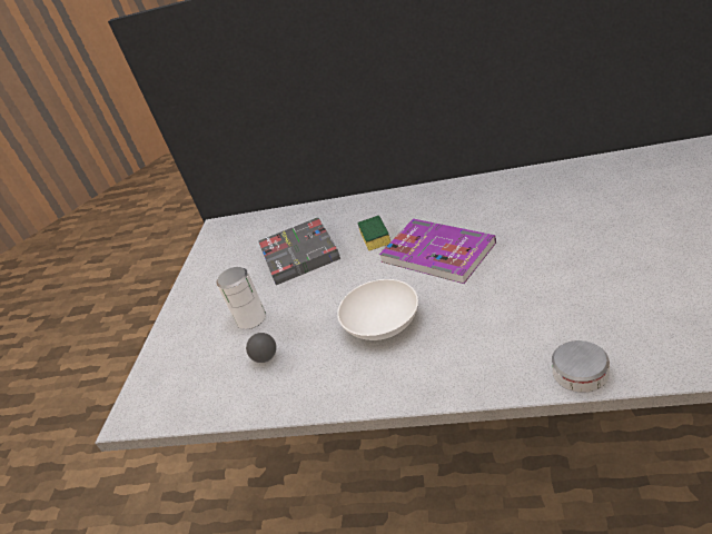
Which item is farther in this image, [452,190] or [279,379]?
[452,190]

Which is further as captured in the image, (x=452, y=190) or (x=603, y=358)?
(x=452, y=190)

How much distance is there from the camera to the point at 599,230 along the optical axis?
3.945ft

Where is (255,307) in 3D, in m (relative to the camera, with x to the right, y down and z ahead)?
(-0.206, 0.083, 1.201)

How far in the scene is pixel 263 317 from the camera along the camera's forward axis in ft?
4.023

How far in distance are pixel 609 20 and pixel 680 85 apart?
233 millimetres

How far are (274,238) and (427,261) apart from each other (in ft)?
1.328

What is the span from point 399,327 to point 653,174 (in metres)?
0.711

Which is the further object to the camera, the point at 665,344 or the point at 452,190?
the point at 452,190

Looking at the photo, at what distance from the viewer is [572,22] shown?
1.247 meters

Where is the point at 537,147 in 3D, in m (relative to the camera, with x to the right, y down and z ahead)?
(0.444, -0.292, 1.431)

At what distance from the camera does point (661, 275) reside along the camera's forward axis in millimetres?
1064

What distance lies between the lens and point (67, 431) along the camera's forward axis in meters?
2.427

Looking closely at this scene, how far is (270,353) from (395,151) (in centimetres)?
63.4

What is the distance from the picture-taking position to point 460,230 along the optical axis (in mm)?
1280

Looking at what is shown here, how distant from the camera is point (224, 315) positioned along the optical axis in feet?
4.207

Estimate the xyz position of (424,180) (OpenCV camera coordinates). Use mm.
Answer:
(177, -223, 1514)

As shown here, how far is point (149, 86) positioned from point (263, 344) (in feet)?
2.410

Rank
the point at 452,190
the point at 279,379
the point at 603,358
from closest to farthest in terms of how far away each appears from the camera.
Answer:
the point at 603,358 < the point at 279,379 < the point at 452,190

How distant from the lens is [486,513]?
173.3 cm

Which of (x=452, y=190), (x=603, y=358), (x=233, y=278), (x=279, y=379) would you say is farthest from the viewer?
(x=452, y=190)

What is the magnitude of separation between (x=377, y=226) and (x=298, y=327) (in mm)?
317

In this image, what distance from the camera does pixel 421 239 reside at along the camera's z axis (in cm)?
128.9
